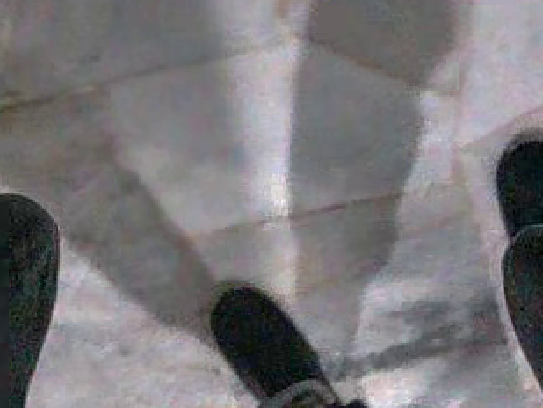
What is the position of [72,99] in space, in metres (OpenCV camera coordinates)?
(-0.177, -0.093, 0.624)

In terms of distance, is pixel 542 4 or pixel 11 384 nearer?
pixel 11 384

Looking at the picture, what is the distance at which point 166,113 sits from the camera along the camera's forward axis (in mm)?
630

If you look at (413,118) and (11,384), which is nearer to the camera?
(11,384)

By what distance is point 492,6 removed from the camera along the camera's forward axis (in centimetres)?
64.7

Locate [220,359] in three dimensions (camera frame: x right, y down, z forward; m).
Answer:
(-0.047, 0.140, 0.639)

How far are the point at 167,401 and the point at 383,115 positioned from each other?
0.323m

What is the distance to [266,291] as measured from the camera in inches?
25.19

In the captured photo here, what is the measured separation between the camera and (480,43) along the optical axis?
0.648m

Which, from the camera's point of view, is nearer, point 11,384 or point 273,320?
point 11,384

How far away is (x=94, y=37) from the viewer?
2.044 ft

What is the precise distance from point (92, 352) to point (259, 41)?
315 millimetres

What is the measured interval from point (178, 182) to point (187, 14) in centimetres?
14.9

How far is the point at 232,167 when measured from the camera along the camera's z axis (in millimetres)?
635

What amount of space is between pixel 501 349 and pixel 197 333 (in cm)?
27.8

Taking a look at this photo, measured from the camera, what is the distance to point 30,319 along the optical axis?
8.8cm

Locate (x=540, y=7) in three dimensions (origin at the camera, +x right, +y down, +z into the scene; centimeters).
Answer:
(24.2, -17.7, 65.1)

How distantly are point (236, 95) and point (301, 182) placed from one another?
0.096m

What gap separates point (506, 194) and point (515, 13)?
16.4cm

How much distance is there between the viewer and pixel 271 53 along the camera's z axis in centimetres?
63.4

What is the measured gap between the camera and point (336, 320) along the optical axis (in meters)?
0.646
